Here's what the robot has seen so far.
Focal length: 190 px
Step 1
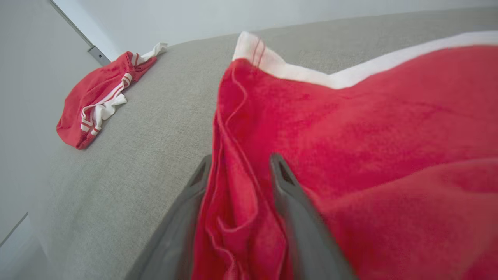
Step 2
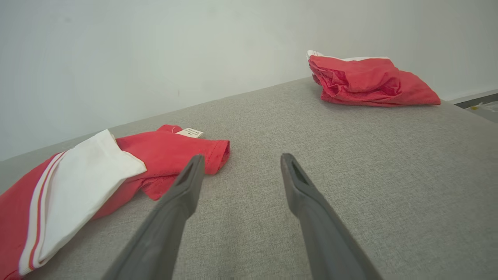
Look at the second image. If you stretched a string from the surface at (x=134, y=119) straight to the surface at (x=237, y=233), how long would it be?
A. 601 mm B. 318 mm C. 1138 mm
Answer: A.
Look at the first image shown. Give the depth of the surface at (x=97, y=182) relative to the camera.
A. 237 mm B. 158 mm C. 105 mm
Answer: A.
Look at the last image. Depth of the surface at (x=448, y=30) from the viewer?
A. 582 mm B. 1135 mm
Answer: A.
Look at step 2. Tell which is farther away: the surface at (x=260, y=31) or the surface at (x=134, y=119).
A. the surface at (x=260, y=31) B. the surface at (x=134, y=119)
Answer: B.
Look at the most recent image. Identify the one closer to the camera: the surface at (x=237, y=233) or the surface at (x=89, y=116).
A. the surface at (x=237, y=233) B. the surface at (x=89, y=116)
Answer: A.
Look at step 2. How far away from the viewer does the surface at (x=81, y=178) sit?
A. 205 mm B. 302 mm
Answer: A.
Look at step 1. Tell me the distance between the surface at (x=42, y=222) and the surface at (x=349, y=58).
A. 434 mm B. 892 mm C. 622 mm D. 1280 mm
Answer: A.
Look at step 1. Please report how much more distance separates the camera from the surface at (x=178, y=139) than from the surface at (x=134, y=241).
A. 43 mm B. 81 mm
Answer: A.
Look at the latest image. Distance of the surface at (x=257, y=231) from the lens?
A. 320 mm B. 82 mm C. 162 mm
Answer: C.
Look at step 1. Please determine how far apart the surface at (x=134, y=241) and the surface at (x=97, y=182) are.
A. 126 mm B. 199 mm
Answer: A.
